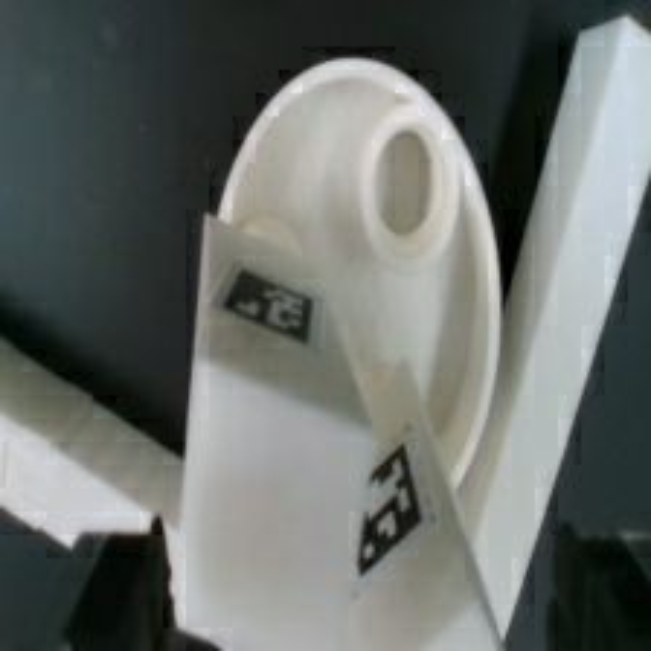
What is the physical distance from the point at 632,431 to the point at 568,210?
79 mm

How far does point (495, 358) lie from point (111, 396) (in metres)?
0.16

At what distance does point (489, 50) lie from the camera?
17.6 centimetres

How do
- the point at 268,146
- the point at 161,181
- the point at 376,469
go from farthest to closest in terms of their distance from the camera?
1. the point at 161,181
2. the point at 268,146
3. the point at 376,469

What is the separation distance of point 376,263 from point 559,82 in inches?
3.14

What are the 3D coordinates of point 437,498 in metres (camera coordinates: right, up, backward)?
(0.029, -0.027, -0.124)

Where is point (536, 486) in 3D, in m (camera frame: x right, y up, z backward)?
(0.074, -0.034, -0.165)

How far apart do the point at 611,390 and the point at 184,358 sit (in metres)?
0.18

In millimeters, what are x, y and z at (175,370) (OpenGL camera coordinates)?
(-66, -12, -197)

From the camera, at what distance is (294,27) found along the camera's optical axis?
0.581 feet

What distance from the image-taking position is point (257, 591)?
0.09 m

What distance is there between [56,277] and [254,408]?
0.482 feet

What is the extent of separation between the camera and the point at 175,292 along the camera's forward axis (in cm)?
19.2

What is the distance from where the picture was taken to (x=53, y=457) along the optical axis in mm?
169

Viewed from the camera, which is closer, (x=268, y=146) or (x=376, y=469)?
(x=376, y=469)

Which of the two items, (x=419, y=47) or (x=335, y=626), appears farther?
(x=419, y=47)

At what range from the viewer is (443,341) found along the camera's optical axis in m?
0.18

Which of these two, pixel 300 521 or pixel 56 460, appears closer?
pixel 300 521

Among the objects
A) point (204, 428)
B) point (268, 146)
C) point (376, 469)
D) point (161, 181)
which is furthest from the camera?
point (161, 181)

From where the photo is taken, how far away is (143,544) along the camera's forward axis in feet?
0.25

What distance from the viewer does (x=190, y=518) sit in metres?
0.09

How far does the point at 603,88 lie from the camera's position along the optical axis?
0.15 m

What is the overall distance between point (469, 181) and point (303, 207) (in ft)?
0.20
